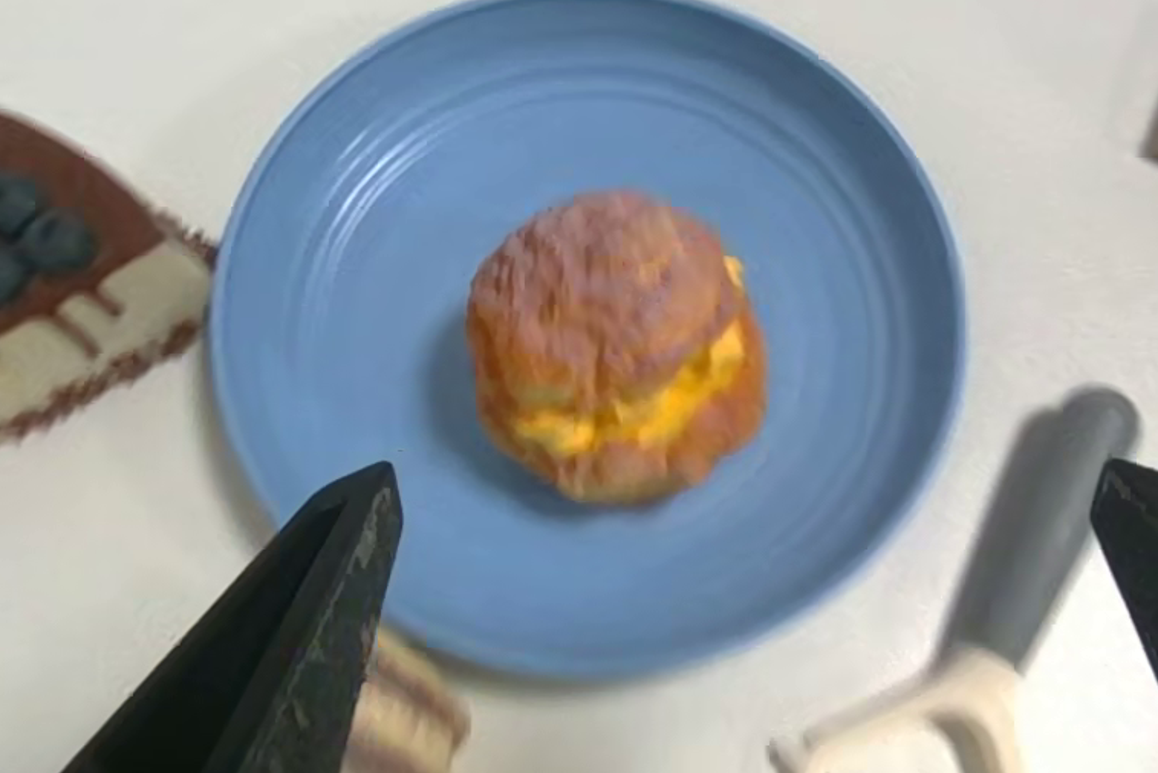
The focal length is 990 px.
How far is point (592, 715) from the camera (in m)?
0.263
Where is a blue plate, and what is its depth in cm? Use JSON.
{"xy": [552, 94], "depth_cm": 29.8}
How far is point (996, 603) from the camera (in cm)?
26.2
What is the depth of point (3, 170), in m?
0.243
